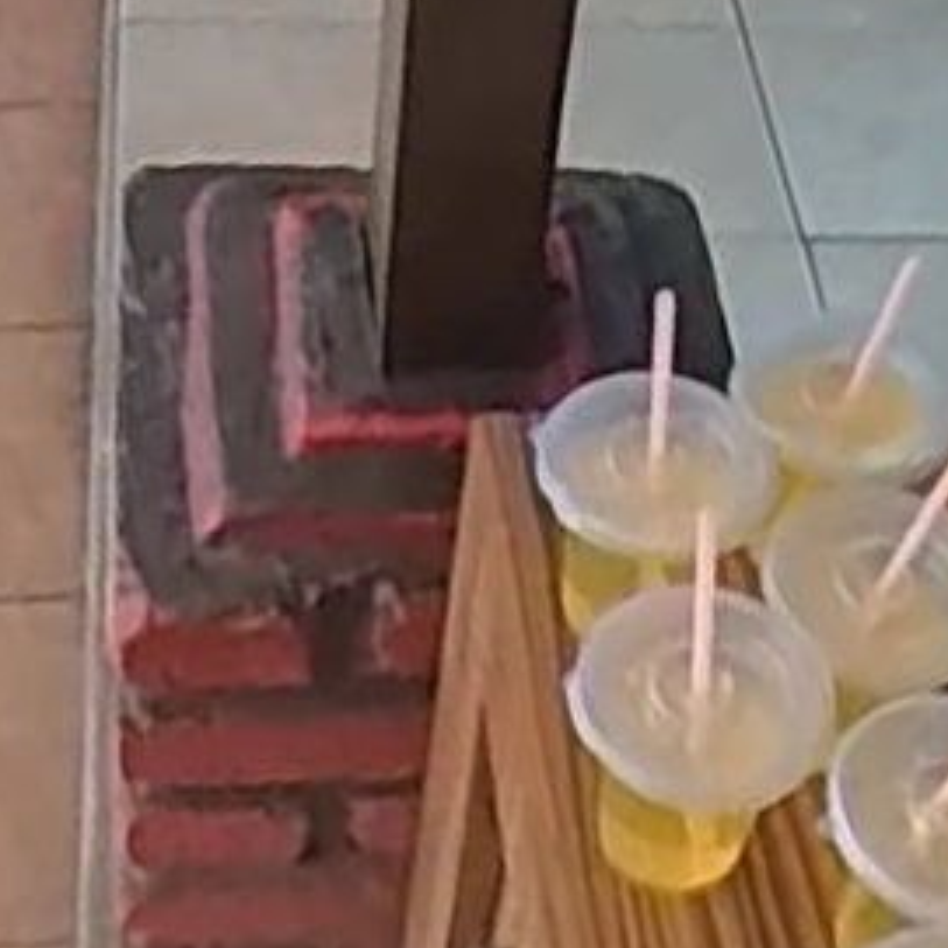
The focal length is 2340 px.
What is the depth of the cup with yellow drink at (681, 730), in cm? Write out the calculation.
Opposite edges: (600, 854), (812, 646)
Real size ≈ 10.7 cm
Size in pixels = √((812 - 600)² + (854 - 646)²) = 297 px
Depth = focal length × real size / size in pixels = 2340 × 10.7 / 297 = 84.3 cm
